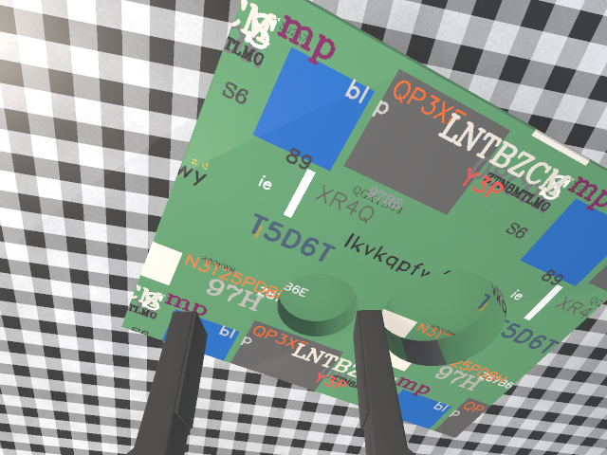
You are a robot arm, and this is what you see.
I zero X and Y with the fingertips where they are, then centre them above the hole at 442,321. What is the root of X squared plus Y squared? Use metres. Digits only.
0.062
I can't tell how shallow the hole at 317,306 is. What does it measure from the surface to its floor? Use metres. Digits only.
0.008
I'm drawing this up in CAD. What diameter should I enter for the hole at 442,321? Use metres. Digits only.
0.047
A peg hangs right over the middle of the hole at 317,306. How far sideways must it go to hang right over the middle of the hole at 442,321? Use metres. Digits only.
0.047
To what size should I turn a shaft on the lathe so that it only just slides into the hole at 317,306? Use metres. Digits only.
0.029
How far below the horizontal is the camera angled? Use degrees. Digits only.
60
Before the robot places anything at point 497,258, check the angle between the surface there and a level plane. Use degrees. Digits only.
0
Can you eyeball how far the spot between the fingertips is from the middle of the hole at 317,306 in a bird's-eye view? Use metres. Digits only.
0.017
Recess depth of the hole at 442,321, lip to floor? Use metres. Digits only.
0.014
